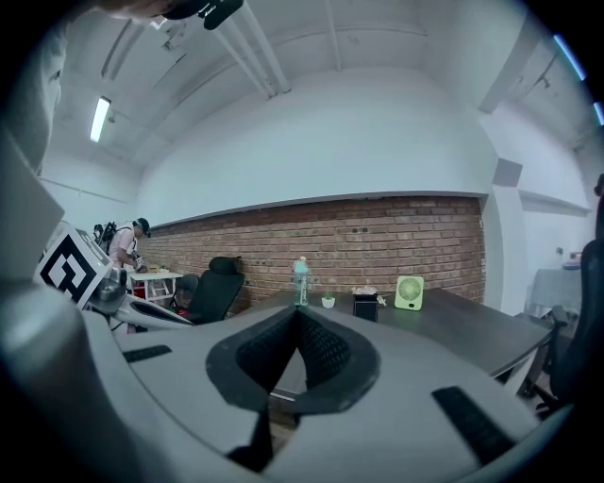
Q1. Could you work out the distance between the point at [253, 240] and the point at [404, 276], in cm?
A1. ~114.8 centimeters

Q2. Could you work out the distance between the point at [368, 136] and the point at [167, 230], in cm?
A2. ~281.6 centimeters

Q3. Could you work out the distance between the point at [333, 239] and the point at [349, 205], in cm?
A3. ~28.3 centimeters

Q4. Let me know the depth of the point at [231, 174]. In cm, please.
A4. Depth: 122.1 centimeters.

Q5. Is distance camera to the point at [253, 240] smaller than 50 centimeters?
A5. Nope.

